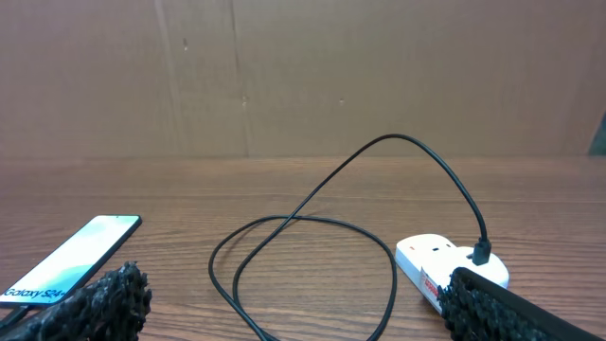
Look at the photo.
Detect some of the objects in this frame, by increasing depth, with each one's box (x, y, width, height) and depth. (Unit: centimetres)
1. black power cable: [208, 134, 282, 207], 26.2 cm
2. white power strip: [396, 234, 113, 80], 30.4 cm
3. smartphone: [0, 215, 142, 92], 36.2 cm

